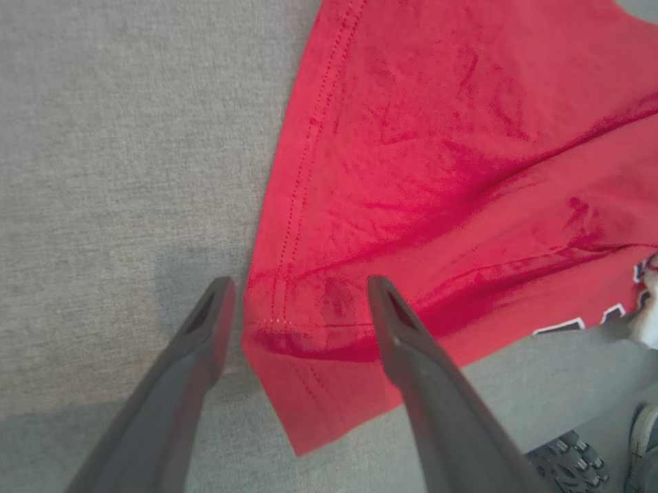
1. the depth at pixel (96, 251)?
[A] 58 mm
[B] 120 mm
B
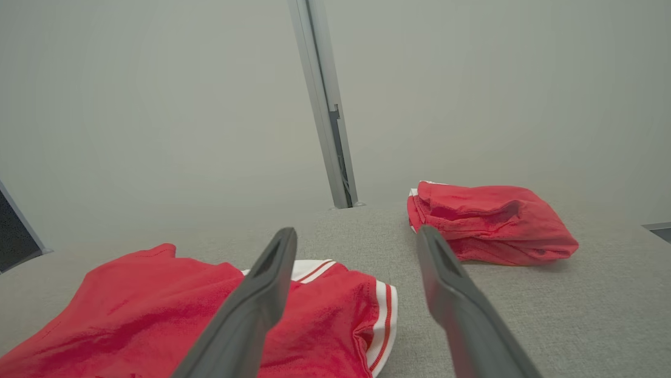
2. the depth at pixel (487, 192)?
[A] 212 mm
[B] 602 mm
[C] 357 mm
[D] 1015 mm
C
